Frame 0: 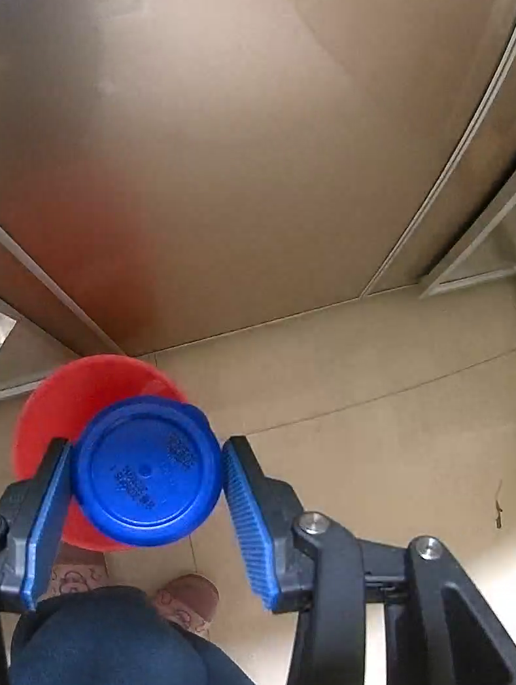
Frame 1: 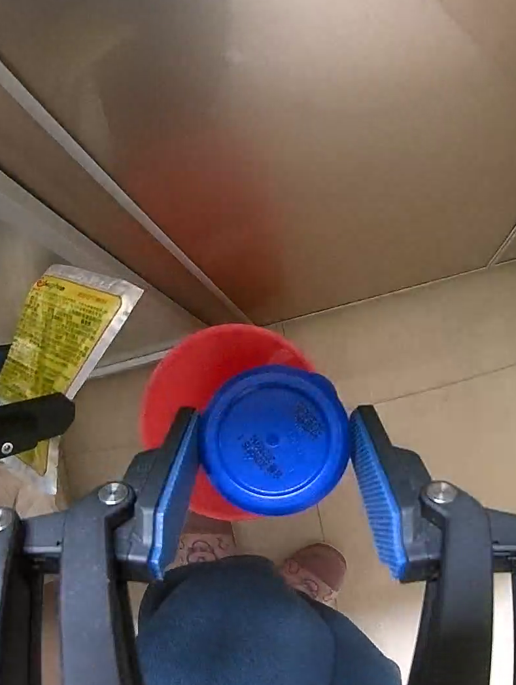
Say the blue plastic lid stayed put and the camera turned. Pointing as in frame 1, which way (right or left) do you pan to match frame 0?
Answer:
right
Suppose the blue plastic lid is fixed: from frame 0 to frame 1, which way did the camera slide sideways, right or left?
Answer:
left
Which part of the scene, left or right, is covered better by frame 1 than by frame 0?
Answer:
left
